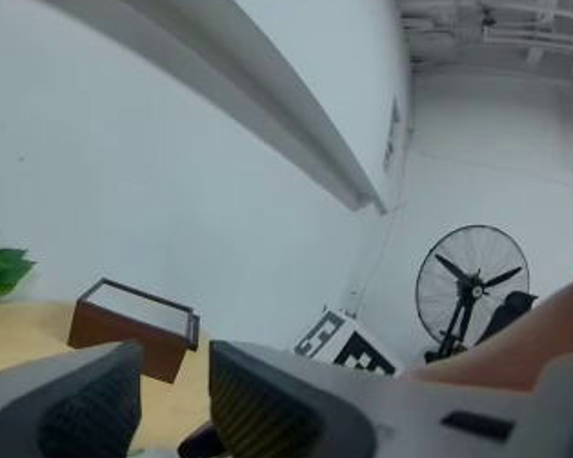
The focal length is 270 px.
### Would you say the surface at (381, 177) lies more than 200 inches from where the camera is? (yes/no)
no

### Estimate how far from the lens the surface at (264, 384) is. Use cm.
7.9 centimetres

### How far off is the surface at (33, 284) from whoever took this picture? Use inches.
15.7 inches

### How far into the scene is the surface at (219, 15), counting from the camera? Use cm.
53.4 centimetres

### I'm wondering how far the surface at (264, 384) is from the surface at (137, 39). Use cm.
67.6 centimetres

